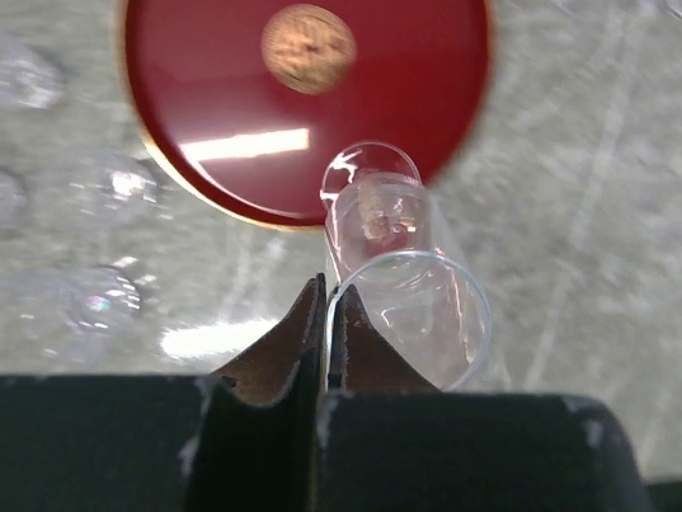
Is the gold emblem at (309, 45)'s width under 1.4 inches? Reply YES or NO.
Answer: NO
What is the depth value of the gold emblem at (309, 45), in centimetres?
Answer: 41.6 centimetres
